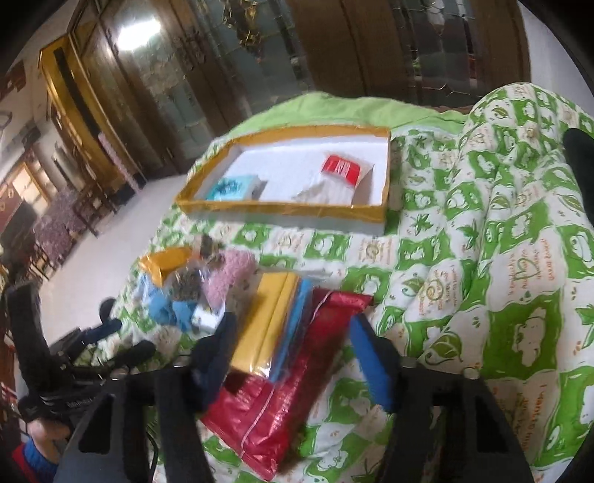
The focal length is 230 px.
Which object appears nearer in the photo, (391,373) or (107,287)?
(391,373)

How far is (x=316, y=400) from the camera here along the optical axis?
0.449 feet

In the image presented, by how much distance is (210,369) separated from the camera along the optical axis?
72 millimetres

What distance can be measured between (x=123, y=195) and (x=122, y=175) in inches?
9.15

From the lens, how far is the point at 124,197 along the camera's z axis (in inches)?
81.40

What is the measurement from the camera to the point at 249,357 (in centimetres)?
13.8

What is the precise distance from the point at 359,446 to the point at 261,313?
114 millimetres

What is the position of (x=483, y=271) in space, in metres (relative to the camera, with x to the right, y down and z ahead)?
(0.138, 0.011, 0.123)

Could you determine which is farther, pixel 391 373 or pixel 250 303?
pixel 250 303

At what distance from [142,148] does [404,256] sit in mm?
2548

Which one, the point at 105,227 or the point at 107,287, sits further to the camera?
the point at 105,227

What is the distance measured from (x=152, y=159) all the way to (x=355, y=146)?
234.5 cm

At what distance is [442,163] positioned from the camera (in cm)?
24.5

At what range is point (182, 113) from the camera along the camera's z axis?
126.2 cm

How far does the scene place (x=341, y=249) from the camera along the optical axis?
0.23m

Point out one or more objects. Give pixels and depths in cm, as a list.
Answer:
- red bag (297, 375): 14.0 cm
- teal packet (230, 187): 31.3 cm
- red-white sachet (340, 169): 23.7 cm

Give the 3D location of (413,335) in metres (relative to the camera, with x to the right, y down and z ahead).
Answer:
(0.078, 0.052, 0.127)

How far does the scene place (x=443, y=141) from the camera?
26.1 centimetres
